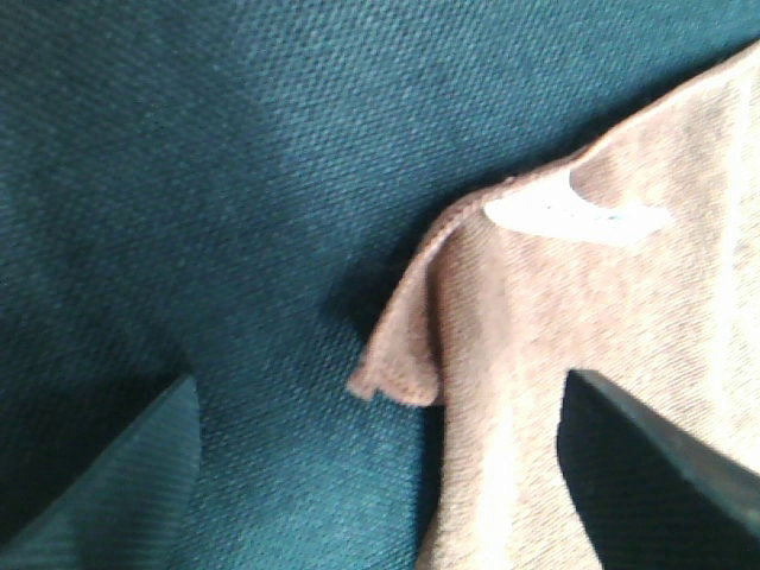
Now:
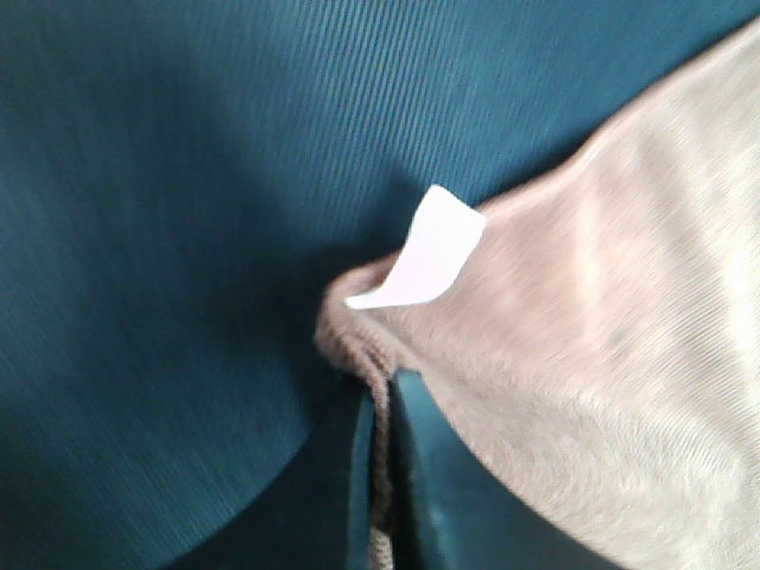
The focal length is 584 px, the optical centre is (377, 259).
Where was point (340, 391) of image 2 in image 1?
on the gripper
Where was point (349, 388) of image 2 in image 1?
on the gripper
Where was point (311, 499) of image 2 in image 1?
on the gripper
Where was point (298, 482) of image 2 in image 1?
on the gripper
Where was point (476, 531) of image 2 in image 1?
on the gripper
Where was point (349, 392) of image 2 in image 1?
on the gripper
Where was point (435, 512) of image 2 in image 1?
on the gripper
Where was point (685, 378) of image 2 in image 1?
out of view
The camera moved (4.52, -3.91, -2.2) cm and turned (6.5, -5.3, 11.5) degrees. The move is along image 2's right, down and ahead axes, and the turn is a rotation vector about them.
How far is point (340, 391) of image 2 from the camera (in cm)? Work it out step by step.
Match in image 1: it moves with the camera, so can't triangulate
Estimated depth ≈ 10.6 cm
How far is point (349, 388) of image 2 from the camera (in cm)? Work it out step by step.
Match in image 1: it moves with the camera, so can't triangulate
Estimated depth ≈ 10.6 cm
